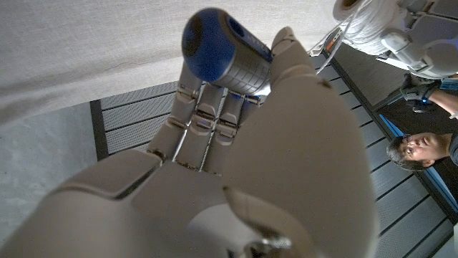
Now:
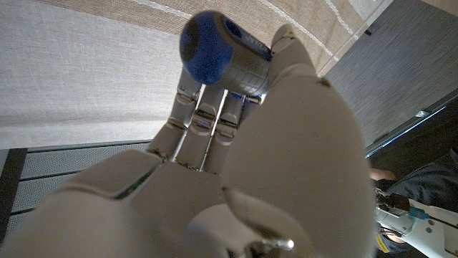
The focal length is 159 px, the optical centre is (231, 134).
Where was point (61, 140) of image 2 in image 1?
[114, 90]
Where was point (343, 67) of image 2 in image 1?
out of view
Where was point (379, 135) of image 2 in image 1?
out of view
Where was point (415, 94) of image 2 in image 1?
out of view
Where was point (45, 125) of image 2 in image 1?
[96, 76]
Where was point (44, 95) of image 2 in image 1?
[83, 45]
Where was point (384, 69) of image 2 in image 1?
out of view
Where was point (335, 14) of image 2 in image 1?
out of view
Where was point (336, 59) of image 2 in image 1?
out of view
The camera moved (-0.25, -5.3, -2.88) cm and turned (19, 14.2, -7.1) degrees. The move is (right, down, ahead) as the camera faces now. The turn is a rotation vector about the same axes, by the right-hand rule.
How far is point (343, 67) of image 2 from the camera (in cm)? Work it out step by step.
In image 1: out of view, so can't triangulate
Depth ≈ 175.3 cm
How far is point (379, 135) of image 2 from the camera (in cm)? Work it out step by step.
In image 1: out of view, so can't triangulate
Depth ≈ 153.1 cm
